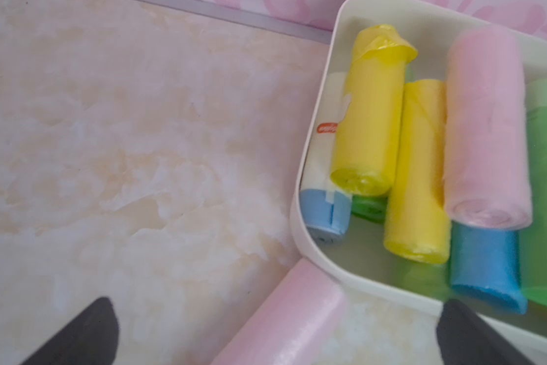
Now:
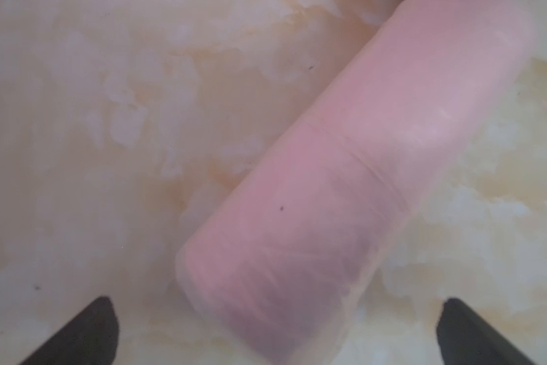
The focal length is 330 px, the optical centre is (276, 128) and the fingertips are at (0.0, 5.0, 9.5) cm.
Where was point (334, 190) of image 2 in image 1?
out of view
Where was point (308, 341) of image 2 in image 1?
out of view
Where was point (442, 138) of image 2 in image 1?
[298, 356]
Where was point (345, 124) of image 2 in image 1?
[251, 348]
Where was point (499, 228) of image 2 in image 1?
out of view
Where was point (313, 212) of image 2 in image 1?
out of view
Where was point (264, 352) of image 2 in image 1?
out of view
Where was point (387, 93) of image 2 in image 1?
[272, 331]
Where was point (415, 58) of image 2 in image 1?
[287, 311]
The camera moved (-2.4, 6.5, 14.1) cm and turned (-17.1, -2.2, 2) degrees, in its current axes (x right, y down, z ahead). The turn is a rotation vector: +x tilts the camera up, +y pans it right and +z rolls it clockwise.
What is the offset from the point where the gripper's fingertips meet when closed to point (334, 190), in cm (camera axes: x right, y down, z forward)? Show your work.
In image 1: out of view, so can't triangulate
Depth by eye: about 9.4 cm
Right of the camera: about 1.7 cm
Down from the camera: about 1.6 cm
Offset = (right, down, depth) - fingertips = (1.7, 1.6, 9.4) - (0.0, 5.0, 9.5) = (1.7, -3.4, -0.1) cm
Would closing now pinch that exact spot? no
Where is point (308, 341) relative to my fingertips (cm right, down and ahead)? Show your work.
In image 1: out of view, so can't triangulate
Depth by eye: about 9.0 cm
Right of the camera: about 0.9 cm
Down from the camera: about 5.4 cm
Offset = (right, down, depth) - fingertips = (0.9, 5.4, 9.0) - (0.0, 5.0, 9.5) = (0.9, 0.4, -0.5) cm
Would closing now pinch that exact spot? yes
